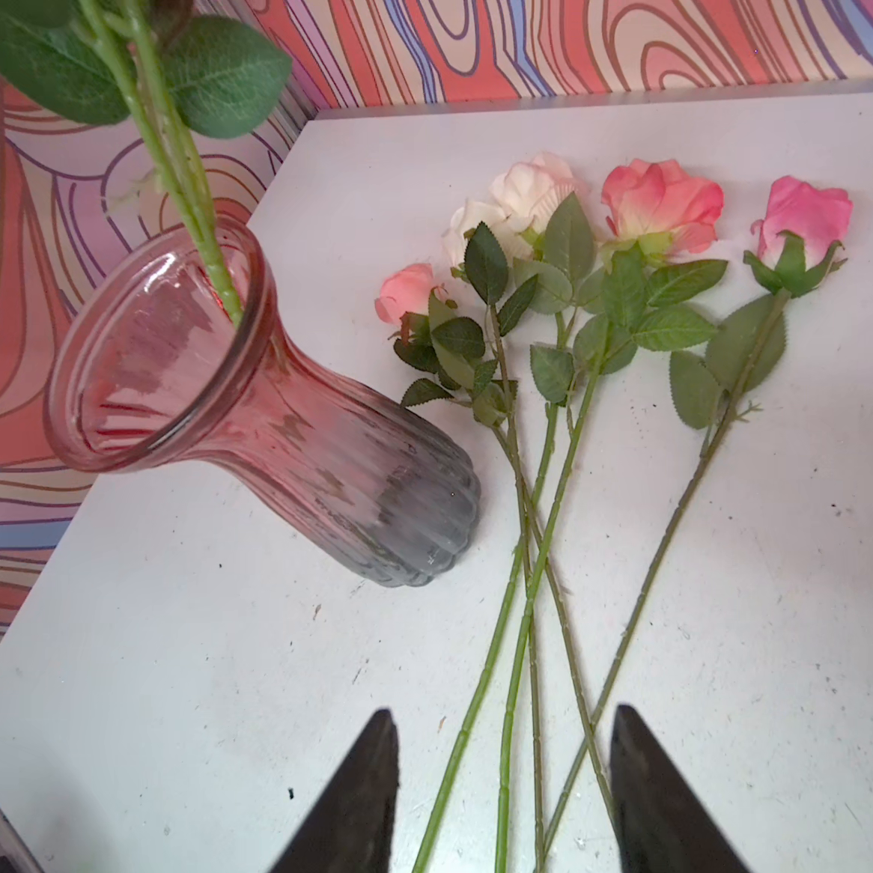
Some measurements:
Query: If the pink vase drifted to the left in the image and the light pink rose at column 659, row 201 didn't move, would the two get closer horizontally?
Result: no
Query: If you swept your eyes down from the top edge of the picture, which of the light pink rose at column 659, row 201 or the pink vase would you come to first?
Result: the light pink rose
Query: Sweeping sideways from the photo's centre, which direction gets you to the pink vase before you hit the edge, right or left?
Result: left
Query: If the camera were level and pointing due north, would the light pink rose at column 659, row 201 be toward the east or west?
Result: east
